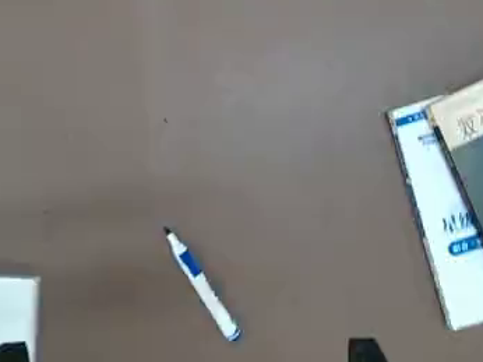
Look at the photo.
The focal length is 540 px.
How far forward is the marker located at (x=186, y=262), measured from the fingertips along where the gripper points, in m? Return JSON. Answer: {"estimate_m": 0.389}
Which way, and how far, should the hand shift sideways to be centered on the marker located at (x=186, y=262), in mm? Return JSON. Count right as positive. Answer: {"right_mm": -31}
